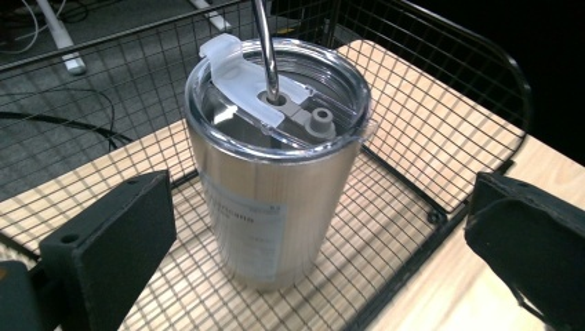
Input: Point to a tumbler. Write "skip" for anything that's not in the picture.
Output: column 276, row 186
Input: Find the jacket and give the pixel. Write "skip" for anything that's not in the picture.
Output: skip
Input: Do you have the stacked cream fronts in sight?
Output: No.
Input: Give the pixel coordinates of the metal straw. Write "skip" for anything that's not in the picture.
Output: column 266, row 47
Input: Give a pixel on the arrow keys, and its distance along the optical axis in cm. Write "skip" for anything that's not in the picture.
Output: skip
